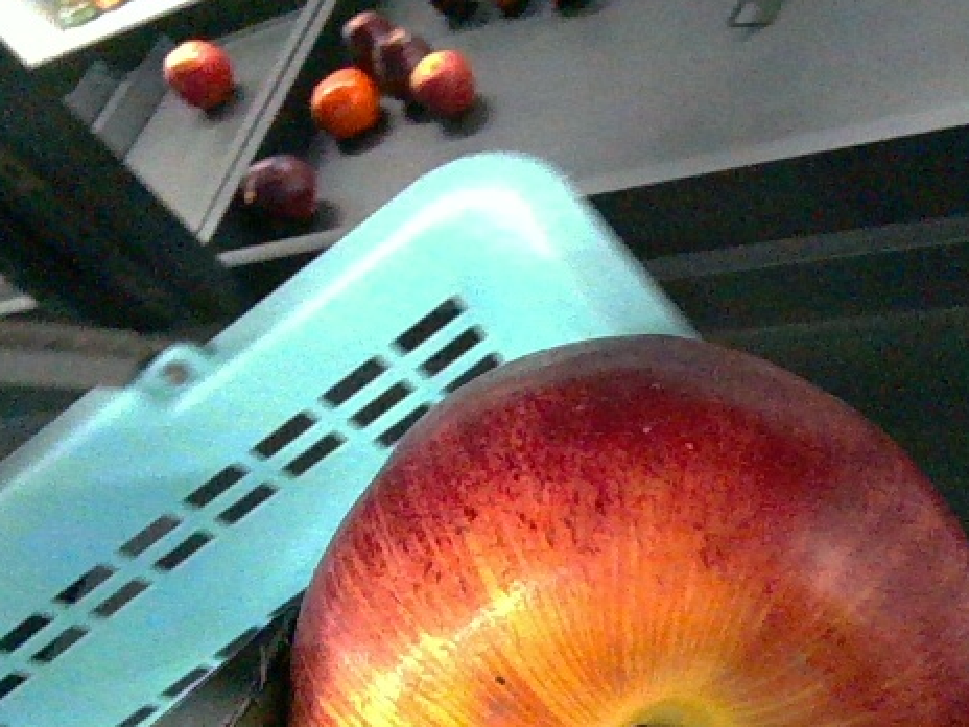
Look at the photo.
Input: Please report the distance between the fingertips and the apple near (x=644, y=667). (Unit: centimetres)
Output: 3.4 centimetres
